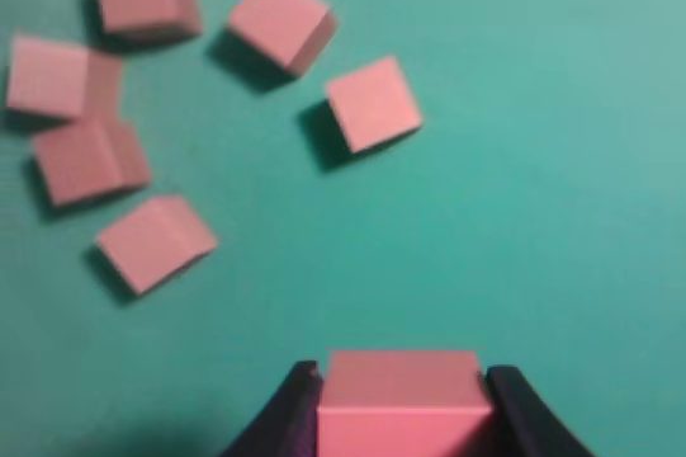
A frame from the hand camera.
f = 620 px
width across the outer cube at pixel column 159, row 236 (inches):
1.5
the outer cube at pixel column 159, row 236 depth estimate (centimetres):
25.2
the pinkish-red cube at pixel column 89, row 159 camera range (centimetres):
25.1
